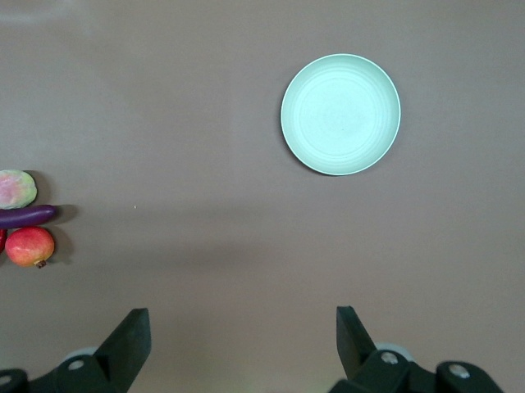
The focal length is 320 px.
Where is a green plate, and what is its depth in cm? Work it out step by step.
Position in the image: (340, 113)
Opposite edges: (297, 158), (384, 71)
Size in the image = sqrt((384 - 297)^2 + (158 - 71)^2) = 123 px
Actual size: about 22.9 cm
Depth = focal length * actual size / size in the image = 320 * 22.9 / 123 = 59.6 cm
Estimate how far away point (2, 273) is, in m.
0.687
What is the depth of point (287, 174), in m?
0.634
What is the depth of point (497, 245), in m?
0.633
